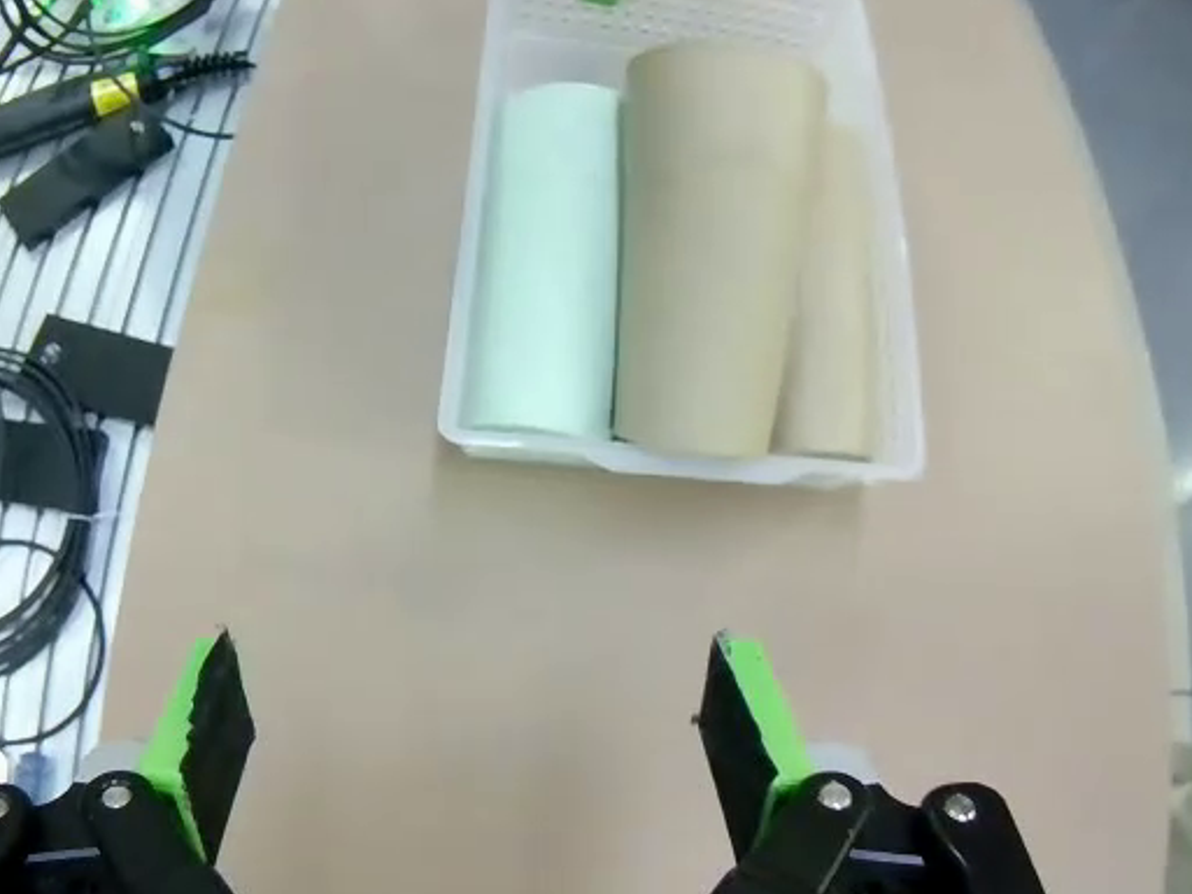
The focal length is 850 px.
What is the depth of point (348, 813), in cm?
34.2
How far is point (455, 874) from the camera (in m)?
0.334
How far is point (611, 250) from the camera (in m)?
0.356
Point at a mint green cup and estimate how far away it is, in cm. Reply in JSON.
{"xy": [538, 254], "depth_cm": 35.3}
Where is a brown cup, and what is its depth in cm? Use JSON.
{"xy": [715, 243], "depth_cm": 30.6}
